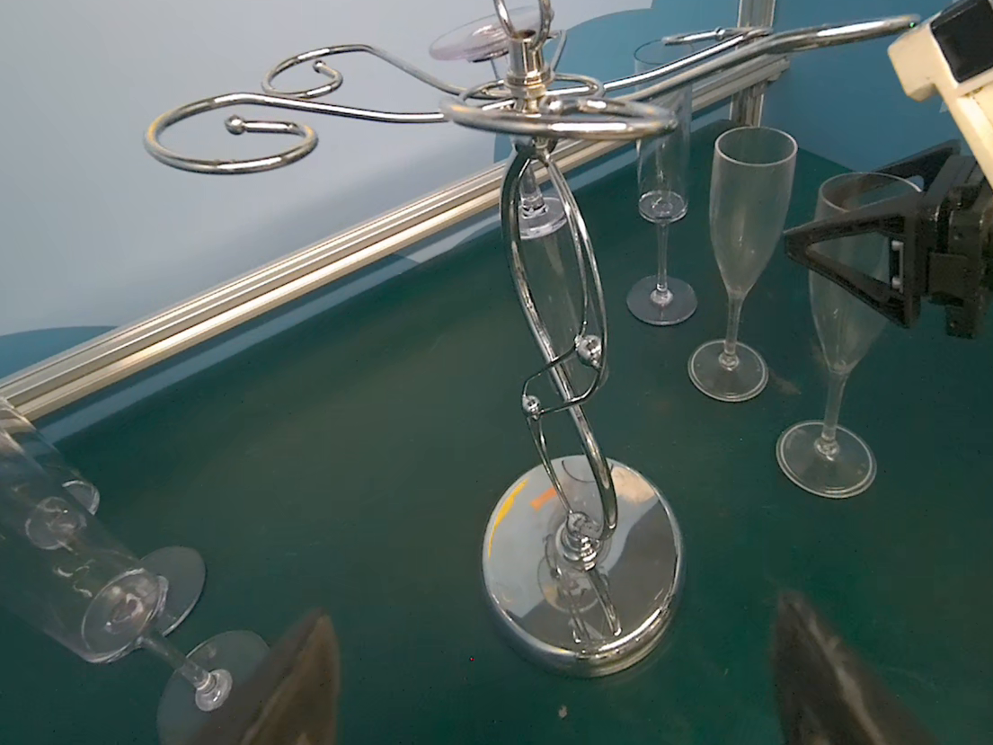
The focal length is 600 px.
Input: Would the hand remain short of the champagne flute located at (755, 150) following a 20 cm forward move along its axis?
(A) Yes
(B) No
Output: A
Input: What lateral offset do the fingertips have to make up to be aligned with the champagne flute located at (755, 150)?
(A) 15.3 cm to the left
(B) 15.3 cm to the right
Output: B
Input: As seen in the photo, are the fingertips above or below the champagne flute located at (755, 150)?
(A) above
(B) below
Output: B
